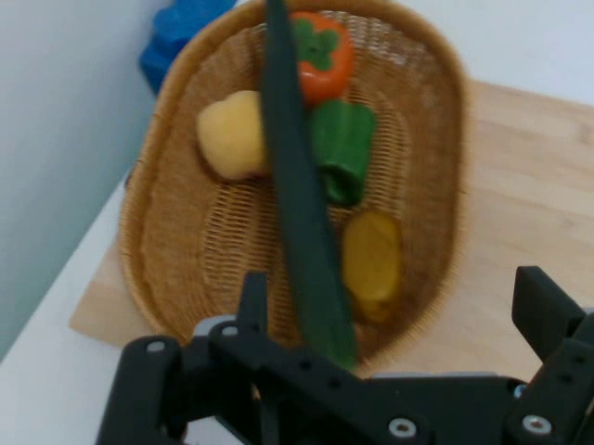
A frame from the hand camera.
<question>Which of the long dark green cucumber and the orange persimmon is at the front, depth-wise?</question>
<answer>Pretty sure it's the long dark green cucumber.</answer>
<question>will need to grip the pale yellow fruit, how wide is it
I need it in metres. A rough figure will do.</question>
<answer>About 0.06 meters, judging by the image.</answer>
<question>How far is the pale yellow fruit from me, looking through this camera? I need it in metres. A rough figure will do.</question>
<answer>Estimated at 0.46 meters.</answer>
<question>the depth at the green pepper? I need it in metres. A rough figure will do.</question>
<answer>That's 0.46 meters.</answer>
